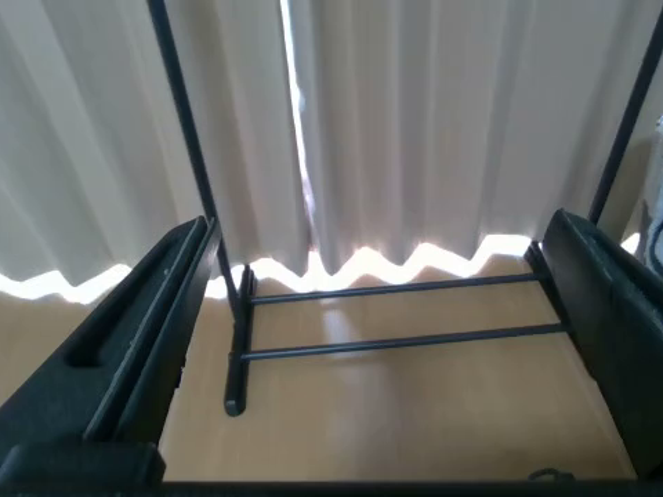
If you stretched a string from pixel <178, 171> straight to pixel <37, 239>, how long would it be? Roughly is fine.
roughly 416 mm
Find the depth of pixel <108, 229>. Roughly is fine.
roughly 1149 mm
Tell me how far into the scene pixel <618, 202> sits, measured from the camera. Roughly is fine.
roughly 1082 mm
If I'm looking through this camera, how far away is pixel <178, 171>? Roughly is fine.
roughly 1019 mm
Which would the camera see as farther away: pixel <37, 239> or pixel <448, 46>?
pixel <37, 239>
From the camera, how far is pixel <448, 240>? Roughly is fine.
roughly 1161 mm
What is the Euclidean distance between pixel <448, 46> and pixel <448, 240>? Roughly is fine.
roughly 483 mm
